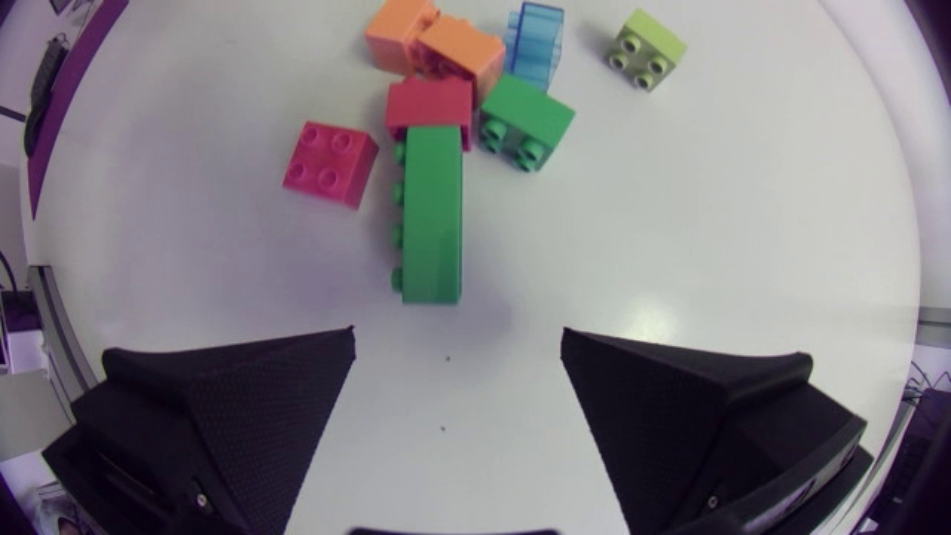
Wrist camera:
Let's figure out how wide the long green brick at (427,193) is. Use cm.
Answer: 1.9 cm, roughly.
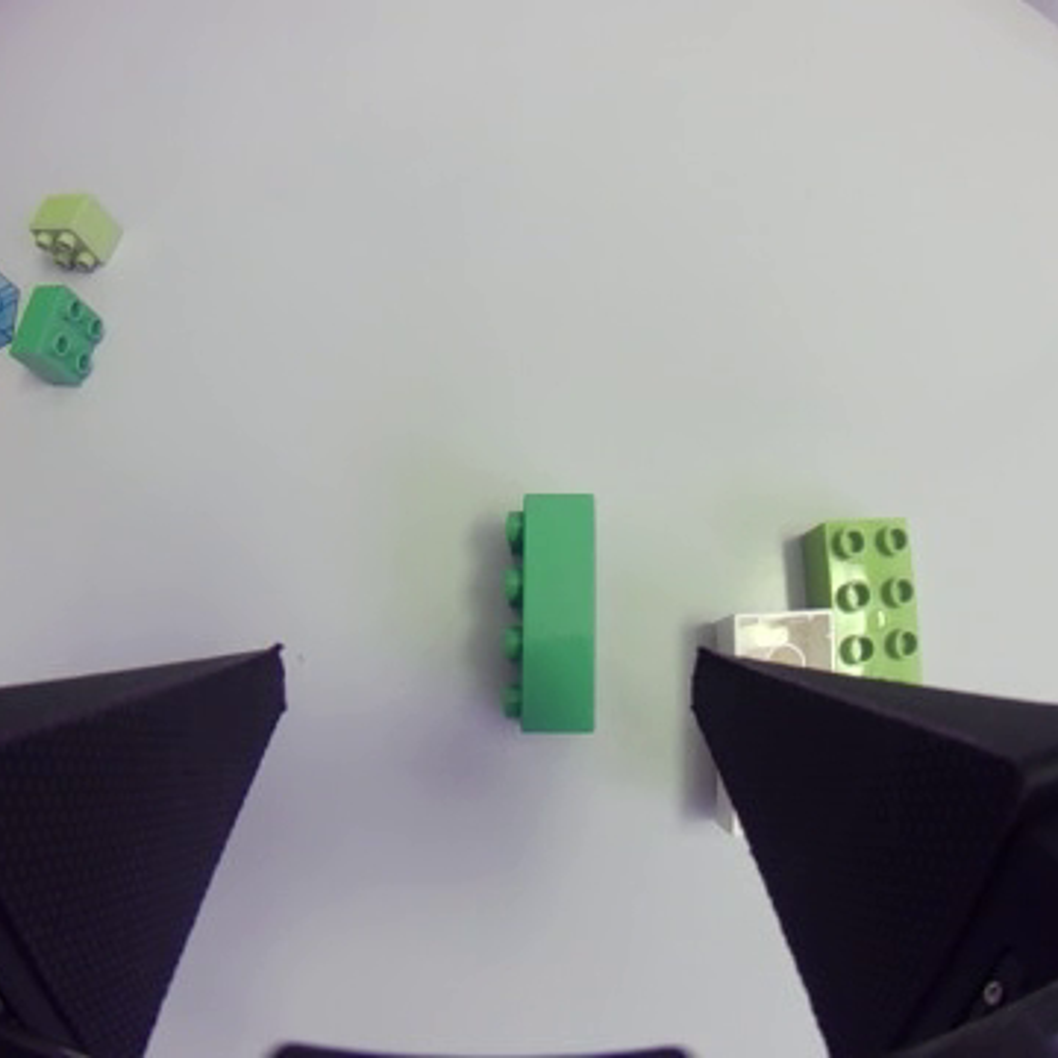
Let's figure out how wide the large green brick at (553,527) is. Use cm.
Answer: 1.9 cm, roughly.
